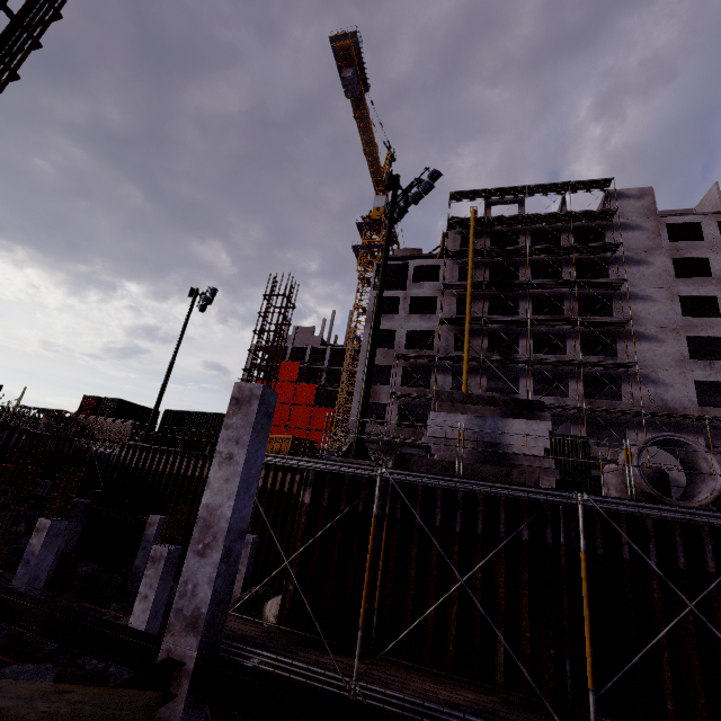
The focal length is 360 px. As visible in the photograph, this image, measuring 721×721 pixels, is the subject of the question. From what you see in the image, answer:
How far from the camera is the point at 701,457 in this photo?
8.74 meters

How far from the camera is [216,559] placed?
217 inches

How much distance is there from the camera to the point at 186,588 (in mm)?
5473

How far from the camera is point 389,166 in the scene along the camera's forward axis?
64.1 metres

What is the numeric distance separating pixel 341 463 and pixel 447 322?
2984cm

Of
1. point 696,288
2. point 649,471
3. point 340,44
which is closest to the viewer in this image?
point 649,471

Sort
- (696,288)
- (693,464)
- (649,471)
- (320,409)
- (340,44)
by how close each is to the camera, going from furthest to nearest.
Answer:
(320,409)
(340,44)
(696,288)
(649,471)
(693,464)

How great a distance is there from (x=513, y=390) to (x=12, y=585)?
40.1m

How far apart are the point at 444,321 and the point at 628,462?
91.6 feet

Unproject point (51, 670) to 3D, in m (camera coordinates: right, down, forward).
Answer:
(-9.00, 9.03, 10.49)

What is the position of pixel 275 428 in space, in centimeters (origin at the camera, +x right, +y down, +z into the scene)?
(-1452, 1164, 6156)

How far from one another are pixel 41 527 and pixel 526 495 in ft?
51.1

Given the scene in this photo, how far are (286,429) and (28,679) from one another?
51.0 metres

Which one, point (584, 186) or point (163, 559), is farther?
point (584, 186)

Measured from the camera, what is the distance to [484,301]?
36.6 meters

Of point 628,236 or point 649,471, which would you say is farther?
point 628,236

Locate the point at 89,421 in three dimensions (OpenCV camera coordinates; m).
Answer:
(-28.94, 6.56, 38.50)

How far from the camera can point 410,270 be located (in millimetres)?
40219

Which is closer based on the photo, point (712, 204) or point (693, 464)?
point (693, 464)

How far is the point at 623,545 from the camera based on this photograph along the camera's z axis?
7863 millimetres

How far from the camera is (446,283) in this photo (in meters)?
36.5

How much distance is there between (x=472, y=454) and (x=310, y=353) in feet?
188

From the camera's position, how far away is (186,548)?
18594 millimetres
